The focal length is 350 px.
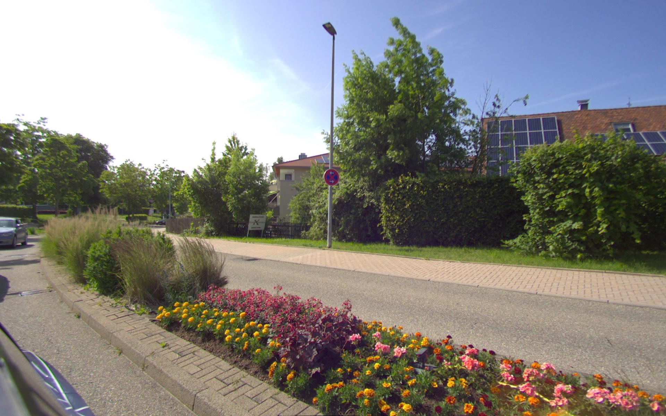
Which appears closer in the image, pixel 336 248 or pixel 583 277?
pixel 583 277

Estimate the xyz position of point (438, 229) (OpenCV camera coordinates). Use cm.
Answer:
(364, 72, 1140)

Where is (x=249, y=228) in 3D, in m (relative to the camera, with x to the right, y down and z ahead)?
(-4.43, 1.20, 19.59)

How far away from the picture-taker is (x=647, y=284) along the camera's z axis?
6441 mm

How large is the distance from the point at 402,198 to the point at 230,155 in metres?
14.1

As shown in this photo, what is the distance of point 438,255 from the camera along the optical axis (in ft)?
33.9

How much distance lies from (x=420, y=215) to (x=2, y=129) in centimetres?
3190

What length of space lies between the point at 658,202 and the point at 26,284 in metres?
15.4

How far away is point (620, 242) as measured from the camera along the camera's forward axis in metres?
8.16

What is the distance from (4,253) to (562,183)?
20.5 m

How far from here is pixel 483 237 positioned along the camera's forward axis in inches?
439

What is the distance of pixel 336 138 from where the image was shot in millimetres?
16373

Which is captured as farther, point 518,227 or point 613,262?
point 518,227

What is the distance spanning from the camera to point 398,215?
1194 centimetres

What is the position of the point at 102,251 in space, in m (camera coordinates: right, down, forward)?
(-3.83, 0.75, 5.90)

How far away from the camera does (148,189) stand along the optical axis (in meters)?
76.2

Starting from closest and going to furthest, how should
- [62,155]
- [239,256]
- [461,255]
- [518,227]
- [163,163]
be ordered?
[461,255] < [518,227] < [239,256] < [62,155] < [163,163]

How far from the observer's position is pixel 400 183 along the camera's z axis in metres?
11.9

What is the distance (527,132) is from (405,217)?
21906mm

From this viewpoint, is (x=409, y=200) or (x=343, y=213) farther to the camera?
(x=343, y=213)

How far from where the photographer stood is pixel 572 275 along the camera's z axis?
737 centimetres

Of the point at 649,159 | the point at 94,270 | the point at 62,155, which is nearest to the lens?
the point at 94,270

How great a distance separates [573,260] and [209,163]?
1838 centimetres
